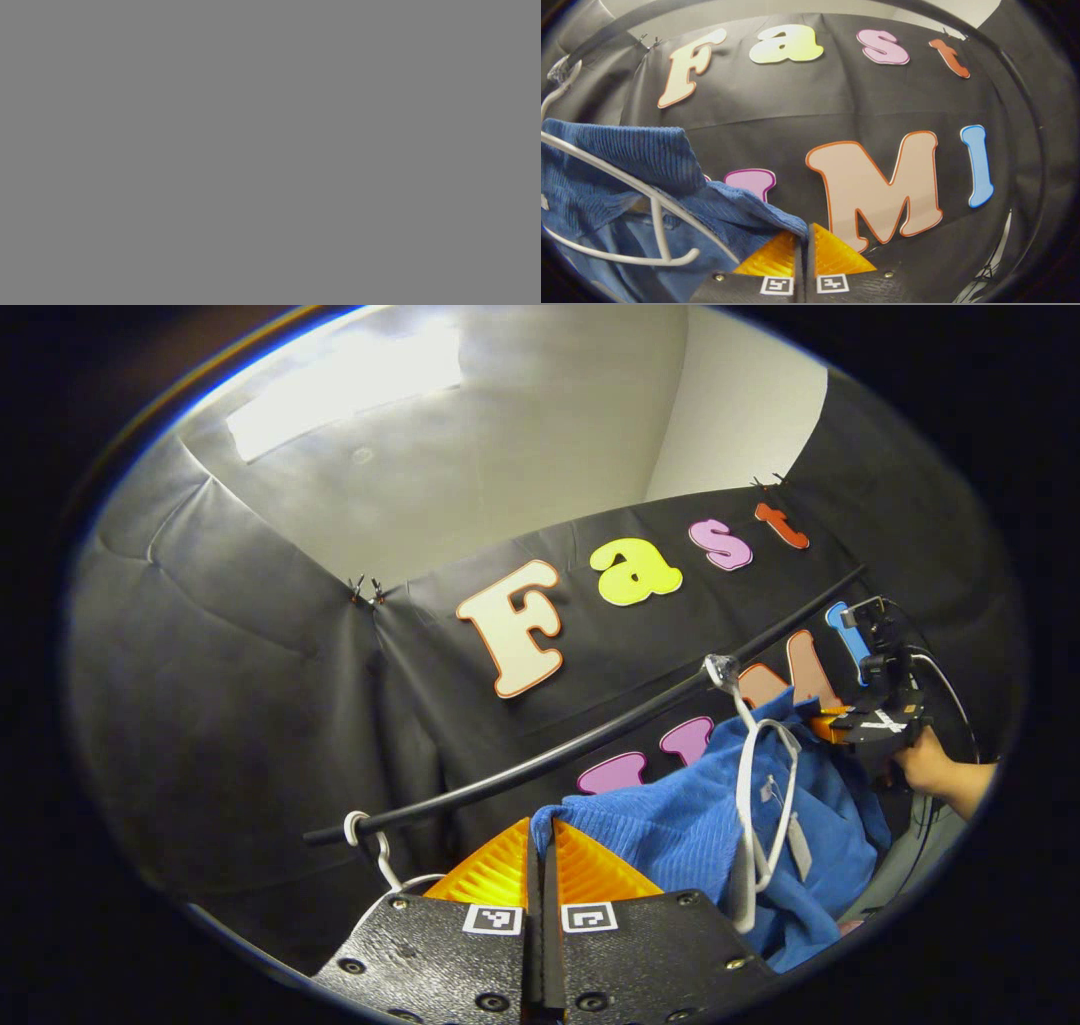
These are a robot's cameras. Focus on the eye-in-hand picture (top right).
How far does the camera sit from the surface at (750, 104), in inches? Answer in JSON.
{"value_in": 17.4}
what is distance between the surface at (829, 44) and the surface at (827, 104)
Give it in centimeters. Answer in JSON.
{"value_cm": 29.6}
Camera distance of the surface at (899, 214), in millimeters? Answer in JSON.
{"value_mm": 397}
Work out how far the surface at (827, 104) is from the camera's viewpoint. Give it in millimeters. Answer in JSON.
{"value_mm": 452}
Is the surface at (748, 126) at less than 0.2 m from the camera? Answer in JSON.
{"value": false}
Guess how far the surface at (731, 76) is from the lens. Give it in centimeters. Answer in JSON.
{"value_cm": 47.2}
